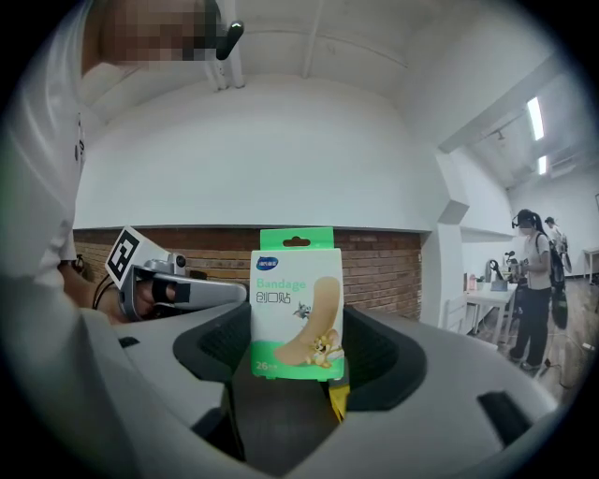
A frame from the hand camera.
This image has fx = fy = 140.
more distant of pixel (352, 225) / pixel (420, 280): pixel (420, 280)
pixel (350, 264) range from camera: 94.0 cm
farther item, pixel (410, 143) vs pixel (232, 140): pixel (410, 143)
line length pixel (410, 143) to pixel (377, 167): 68.2 cm
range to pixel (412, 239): 104.8 cm
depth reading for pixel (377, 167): 92.9 cm
